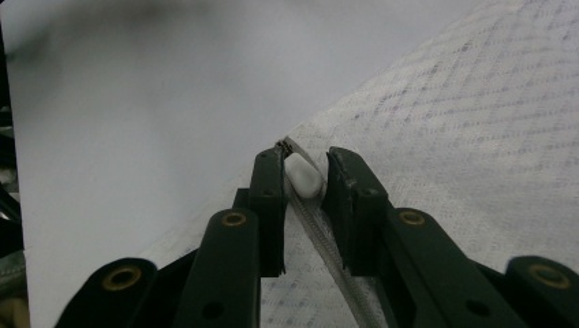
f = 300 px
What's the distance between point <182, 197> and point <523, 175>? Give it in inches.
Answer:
5.4 inches
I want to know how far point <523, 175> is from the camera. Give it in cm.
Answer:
9.9 centimeters
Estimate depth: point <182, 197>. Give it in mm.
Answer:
140 millimeters
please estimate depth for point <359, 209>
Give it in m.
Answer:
0.071 meters
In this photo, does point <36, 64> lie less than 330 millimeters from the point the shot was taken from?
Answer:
Yep
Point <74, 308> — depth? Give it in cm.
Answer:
4.8 centimeters
